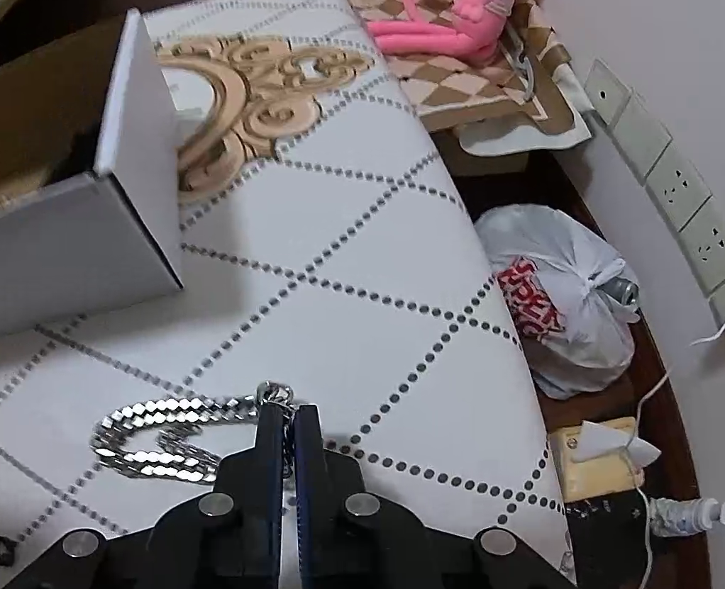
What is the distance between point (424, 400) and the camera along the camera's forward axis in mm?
148

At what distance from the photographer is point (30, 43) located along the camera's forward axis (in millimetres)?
1172

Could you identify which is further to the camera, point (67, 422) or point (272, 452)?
point (67, 422)

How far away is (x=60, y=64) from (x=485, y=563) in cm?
25.4

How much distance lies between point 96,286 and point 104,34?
12.7cm

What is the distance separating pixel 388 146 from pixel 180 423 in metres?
0.155

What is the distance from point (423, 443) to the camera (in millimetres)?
141

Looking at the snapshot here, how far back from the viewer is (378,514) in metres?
0.077

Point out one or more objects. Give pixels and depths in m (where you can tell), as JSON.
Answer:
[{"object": "thick silver link chain", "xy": [162, 462]}, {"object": "pink plush toy", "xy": [468, 2], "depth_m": 0.495}, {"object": "plastic bag", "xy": [559, 305], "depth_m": 0.463}]

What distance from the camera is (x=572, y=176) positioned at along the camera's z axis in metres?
0.677

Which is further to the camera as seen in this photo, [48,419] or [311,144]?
[311,144]

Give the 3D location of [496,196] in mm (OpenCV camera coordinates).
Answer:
(231, -165, 710)

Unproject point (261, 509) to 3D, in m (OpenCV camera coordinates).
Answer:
(-0.019, 0.043, 0.078)

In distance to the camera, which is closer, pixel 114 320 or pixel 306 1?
pixel 114 320

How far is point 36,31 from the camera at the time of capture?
1.231 meters

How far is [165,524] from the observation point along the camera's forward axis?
67 mm

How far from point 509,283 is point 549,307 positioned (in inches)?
2.22

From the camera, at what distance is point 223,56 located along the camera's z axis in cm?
24.8
